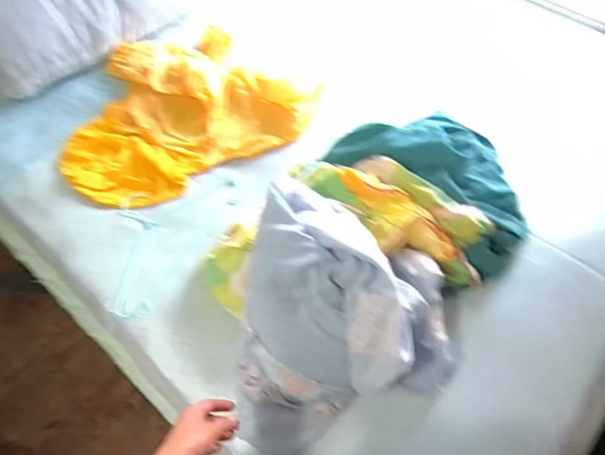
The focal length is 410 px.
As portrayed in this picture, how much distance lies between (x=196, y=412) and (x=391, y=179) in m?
0.521

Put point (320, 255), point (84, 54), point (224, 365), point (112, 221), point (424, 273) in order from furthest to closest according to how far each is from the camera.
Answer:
1. point (84, 54)
2. point (112, 221)
3. point (224, 365)
4. point (424, 273)
5. point (320, 255)

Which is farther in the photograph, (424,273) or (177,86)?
(177,86)

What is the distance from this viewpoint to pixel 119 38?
1.146 meters

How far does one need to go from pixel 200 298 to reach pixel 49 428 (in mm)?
708

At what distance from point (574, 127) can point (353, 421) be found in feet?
3.150

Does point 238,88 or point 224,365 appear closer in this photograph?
point 224,365

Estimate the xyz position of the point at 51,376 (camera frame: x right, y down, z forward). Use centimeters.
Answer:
(-74.6, 44.2, 121.3)

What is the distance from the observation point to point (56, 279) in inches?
35.18

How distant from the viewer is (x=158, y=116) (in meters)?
1.048

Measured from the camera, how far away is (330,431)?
28.04 inches

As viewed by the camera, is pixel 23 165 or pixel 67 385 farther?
pixel 67 385

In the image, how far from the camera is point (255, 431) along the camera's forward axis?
0.702 meters

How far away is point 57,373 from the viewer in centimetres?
120.8

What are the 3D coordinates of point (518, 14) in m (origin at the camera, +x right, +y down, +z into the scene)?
(0.674, -0.664, 1.274)

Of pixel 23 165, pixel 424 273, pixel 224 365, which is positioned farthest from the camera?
pixel 23 165

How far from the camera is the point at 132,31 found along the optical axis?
3.826 feet

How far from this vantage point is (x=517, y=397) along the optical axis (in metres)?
0.727

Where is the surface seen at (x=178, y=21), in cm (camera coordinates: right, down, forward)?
(-37.6, -62.7, 124.2)

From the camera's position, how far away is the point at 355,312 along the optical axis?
23.46 inches

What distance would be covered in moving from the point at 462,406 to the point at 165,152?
2.787 feet

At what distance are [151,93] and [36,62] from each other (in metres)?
0.340

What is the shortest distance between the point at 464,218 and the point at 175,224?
0.616 m
